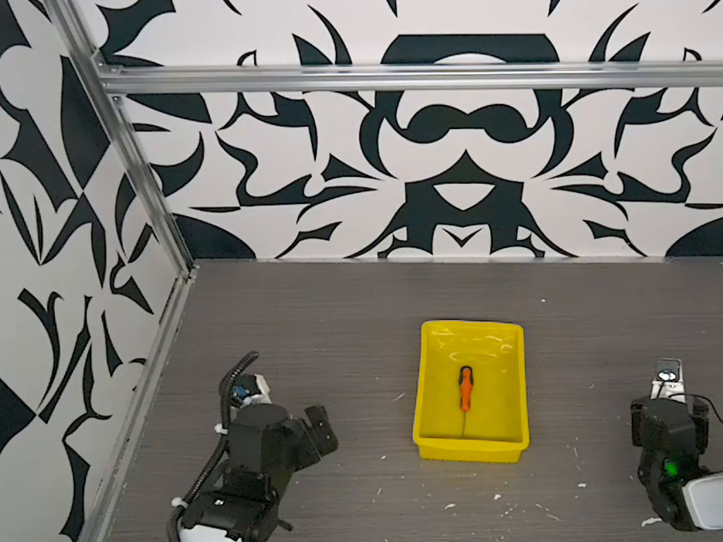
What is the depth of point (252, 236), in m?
1.227
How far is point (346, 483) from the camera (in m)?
0.943
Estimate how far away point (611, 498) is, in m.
0.920
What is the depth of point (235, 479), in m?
0.647
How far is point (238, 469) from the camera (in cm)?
64.4
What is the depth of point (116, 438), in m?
1.034
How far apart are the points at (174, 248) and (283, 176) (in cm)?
29.3
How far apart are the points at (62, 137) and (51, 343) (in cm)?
31.4
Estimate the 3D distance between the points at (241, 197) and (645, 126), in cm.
77.5
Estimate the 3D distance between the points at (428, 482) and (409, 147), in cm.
59.5
